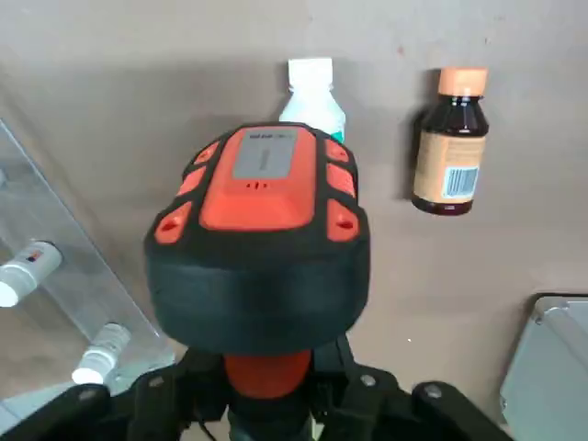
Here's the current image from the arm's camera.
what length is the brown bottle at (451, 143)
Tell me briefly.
9.7 centimetres end to end.
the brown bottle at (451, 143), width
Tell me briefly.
About 4.0 centimetres, judging by the image.
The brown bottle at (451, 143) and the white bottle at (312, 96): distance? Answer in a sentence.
My estimate is 9.7 centimetres.
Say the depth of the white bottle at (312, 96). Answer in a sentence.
The camera is 22.7 centimetres from the white bottle at (312, 96).
